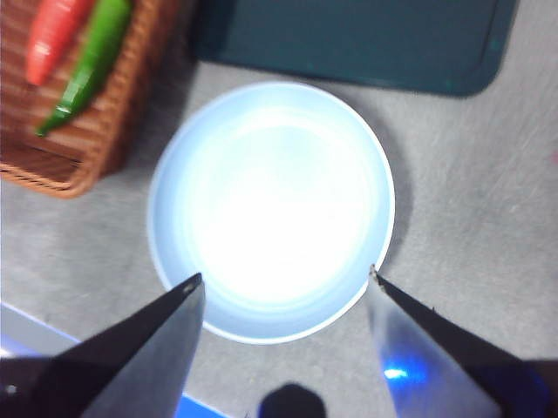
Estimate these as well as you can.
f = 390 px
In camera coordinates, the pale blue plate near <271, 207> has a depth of 12.7 inches.
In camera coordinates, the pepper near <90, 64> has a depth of 13.8 inches.
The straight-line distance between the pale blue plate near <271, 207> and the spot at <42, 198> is 9.8 inches.
